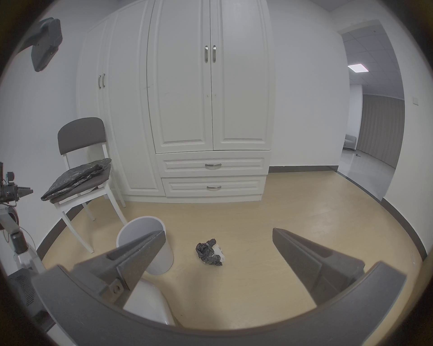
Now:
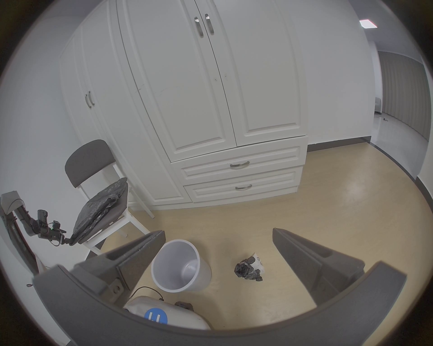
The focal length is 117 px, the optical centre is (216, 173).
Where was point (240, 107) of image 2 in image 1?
[221, 119]
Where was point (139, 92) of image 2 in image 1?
[148, 89]
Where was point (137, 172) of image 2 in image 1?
[122, 157]
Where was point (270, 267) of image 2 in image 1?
[230, 259]
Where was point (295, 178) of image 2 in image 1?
[259, 186]
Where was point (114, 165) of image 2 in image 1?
[103, 145]
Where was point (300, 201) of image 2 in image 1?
[262, 208]
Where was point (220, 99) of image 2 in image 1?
[208, 111]
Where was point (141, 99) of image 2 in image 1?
[147, 95]
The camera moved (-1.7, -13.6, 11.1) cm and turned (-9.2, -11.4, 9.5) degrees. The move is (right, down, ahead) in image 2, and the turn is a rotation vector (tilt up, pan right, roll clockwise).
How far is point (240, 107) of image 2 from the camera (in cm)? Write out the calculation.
Same point in image 1: (221, 119)
Lens distortion: too large to triangulate
Depth by eye ≈ 48.3 cm
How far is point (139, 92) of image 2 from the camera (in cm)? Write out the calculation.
Same point in image 1: (148, 89)
Lens distortion: too large to triangulate
Depth by eye ≈ 44.5 cm
